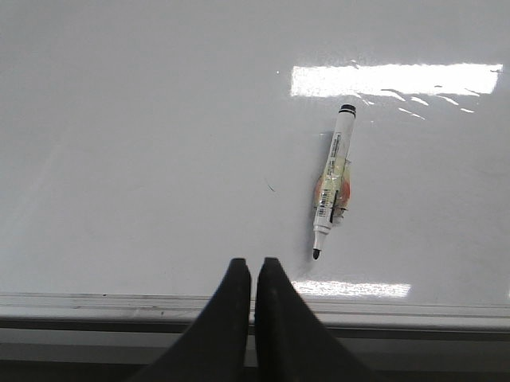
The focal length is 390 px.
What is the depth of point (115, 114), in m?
0.368
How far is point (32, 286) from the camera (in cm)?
31.2
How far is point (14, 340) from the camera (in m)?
0.300
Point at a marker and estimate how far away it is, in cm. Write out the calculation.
Pixel: (337, 158)
Edge pixels: (316, 259), (347, 104)
Apparent size = √((347 - 316)² + (259 - 104)²) = 158 px
True size ≈ 13.8 cm
Depth = focal length × true size / apparent size = 390 × 13.8 / 158 = 34.1 cm
